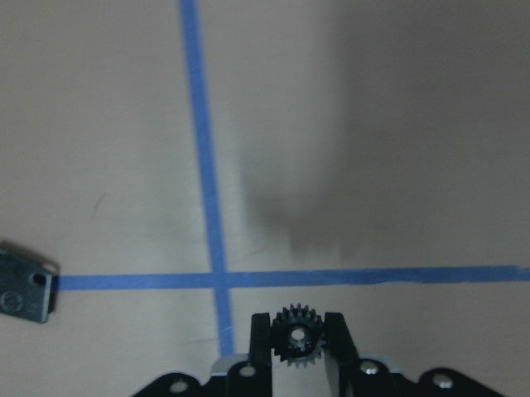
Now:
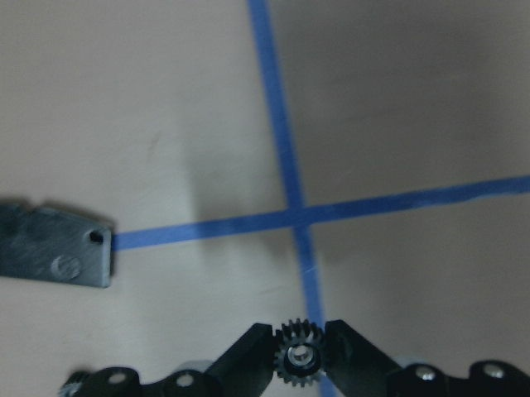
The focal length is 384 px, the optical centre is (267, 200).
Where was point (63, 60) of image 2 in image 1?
[26, 124]
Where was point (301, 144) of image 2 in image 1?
[227, 217]
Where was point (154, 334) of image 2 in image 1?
[86, 367]
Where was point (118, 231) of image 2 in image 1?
[61, 274]
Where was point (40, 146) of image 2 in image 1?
[1, 194]
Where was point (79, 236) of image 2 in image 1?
[25, 276]
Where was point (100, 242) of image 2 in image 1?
[43, 283]
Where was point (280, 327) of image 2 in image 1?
on the gripper
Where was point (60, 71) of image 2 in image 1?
[22, 133]
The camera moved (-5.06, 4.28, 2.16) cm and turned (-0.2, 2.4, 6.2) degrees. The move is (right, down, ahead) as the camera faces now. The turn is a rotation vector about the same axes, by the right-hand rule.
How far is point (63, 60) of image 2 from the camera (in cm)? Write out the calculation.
Match in image 1: (26, 124)
Lens distortion: small
Corrected for the turn = (26, 124) rotated by (0.2, -2.4, -6.2) degrees = (-4, 149)
Disparity in y = 149 - 60 = 89 px
Pixels from centre = 149 - 200 = -51 px
Depth = (focal length · move down - pixels from centre · move ahead) / disparity = (384 · 4.28 - (-51) · 2.16) / 89 = (1643.52 - (-110.16)) / 89 = 1753.68 / 89 = 19.7 cm
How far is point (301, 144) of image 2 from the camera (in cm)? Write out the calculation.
Match in image 1: (227, 217)
Lens distortion: small
Corrected for the turn = (227, 217) rotated by (0.2, -2.4, -6.2) degrees = (213, 221)
Disparity in x = 213 - 301 = -88 px
Pixels from centre = 213 - 267 = -54 px
Depth = (focal length · move right - pixels from centre · move ahead) / disparity = (384 · (-5.06) - (-54) · 2.16) / (-88) = (-1943.04 - (-116.64)) / (-88) = -1826.4 / (-88) = 20.8 cm
